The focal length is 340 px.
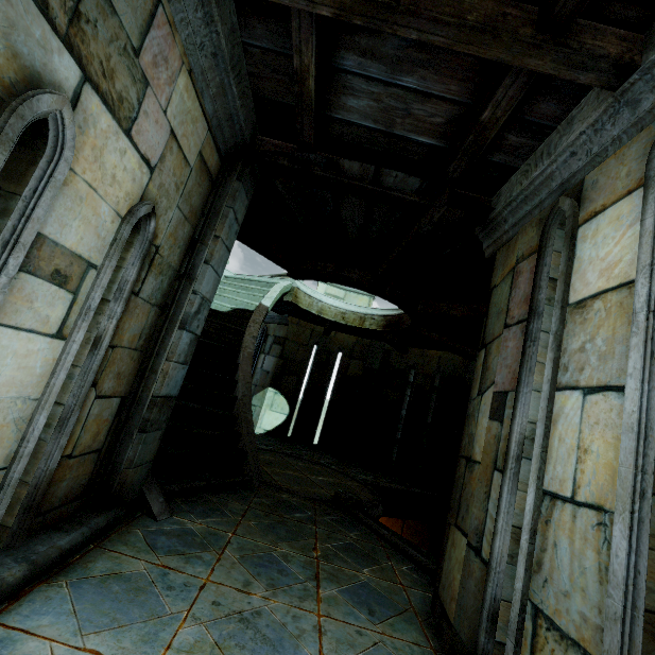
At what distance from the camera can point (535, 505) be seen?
2.18m

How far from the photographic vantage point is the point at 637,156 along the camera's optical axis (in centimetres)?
220

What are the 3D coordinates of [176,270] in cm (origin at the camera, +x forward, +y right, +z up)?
(339, -152, 58)

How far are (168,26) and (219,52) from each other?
0.56 metres

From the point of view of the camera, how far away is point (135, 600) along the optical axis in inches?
90.1

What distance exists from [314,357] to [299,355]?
0.55 meters

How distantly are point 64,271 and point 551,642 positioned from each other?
344cm

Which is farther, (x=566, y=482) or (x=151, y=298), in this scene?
(x=151, y=298)

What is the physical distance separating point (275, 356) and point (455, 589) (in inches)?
384

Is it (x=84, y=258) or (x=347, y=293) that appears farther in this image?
(x=347, y=293)

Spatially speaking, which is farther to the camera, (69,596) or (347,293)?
(347,293)

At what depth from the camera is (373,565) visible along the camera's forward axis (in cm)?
392

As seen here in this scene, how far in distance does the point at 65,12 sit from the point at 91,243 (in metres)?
1.16

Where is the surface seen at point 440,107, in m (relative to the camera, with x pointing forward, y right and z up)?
(3.08, 1.02, 2.00)

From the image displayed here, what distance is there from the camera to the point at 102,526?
9.36 ft

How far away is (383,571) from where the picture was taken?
3.84 metres

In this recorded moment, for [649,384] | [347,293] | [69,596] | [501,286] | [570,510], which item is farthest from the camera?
[347,293]

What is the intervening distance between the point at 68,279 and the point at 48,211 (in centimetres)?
44

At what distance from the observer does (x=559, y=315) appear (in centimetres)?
244

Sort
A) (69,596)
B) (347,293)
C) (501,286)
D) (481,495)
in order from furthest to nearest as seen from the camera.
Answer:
1. (347,293)
2. (501,286)
3. (481,495)
4. (69,596)

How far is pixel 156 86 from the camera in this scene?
7.73ft

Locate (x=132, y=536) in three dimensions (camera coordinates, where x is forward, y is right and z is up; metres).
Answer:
(3.03, -1.75, -1.87)

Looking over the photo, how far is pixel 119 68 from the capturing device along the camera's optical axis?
78.8 inches
